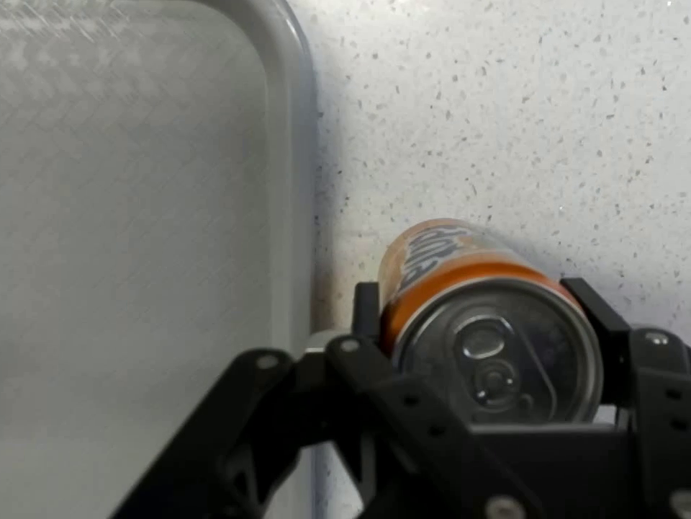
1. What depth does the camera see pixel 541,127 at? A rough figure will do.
About 219mm.
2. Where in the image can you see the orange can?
499,360
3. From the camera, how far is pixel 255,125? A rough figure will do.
About 224mm.
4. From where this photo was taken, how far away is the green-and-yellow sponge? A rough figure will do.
I don't see a green-and-yellow sponge.
